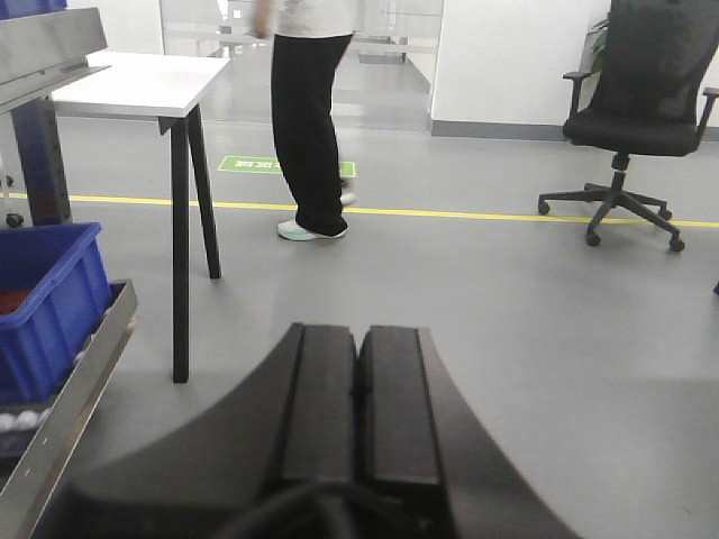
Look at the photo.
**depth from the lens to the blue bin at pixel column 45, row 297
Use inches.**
roughly 35.5 inches

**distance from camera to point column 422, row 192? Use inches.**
roughly 109.8 inches

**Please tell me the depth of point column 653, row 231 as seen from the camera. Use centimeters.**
roughly 246.9 centimeters

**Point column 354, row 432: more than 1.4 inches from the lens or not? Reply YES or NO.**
YES

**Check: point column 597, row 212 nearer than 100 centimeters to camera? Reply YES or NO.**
NO

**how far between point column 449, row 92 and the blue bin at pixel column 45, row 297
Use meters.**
roughly 3.193 meters

